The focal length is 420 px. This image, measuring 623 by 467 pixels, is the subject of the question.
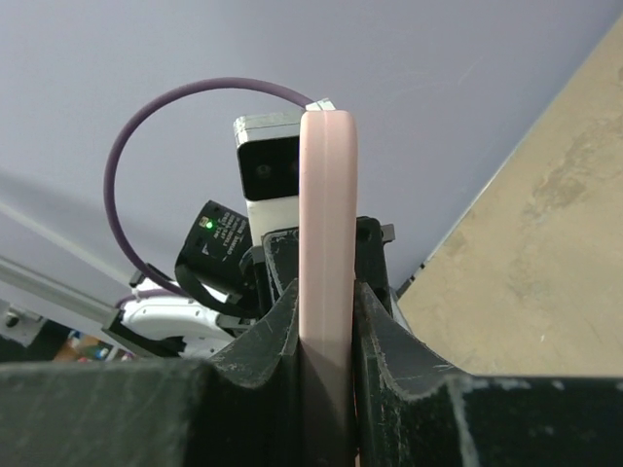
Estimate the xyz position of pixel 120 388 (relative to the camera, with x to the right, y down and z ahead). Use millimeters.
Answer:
(-15, 12, 34)

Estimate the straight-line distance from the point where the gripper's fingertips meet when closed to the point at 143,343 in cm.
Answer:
43.0

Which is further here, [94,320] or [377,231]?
[94,320]

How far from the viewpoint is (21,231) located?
0.861m

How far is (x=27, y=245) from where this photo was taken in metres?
0.874

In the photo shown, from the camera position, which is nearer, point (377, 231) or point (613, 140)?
point (377, 231)

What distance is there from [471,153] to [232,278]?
57.0 cm

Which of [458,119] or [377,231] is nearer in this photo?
[377,231]

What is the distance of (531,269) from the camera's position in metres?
0.519

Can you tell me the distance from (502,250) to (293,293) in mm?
536

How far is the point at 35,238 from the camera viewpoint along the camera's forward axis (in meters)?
0.865

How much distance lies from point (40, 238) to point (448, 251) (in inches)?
30.97

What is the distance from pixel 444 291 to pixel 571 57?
43.7cm

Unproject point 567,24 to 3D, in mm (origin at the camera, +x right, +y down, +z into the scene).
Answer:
(407, -333, 649)

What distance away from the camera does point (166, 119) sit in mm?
730

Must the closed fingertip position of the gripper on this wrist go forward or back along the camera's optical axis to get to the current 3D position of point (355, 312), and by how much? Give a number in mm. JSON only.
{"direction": "back", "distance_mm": 38}

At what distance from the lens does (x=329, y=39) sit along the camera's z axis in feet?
2.153

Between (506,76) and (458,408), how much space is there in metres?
0.762

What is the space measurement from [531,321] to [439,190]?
1.070 ft

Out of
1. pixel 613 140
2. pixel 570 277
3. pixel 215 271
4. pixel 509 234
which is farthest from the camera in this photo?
pixel 509 234

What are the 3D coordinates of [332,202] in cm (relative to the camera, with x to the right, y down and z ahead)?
(0.5, -0.7, 9.2)

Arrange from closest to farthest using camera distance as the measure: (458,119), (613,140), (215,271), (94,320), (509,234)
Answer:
(215,271) → (613,140) → (509,234) → (458,119) → (94,320)

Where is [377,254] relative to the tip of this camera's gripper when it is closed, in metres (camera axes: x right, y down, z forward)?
(0.027, -0.018, 0.066)

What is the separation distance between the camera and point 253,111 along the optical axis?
0.704m

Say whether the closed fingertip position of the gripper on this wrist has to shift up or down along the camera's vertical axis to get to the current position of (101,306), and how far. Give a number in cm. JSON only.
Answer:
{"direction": "down", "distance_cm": 10.1}

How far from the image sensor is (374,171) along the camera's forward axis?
0.740 meters

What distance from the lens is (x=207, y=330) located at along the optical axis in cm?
42.5
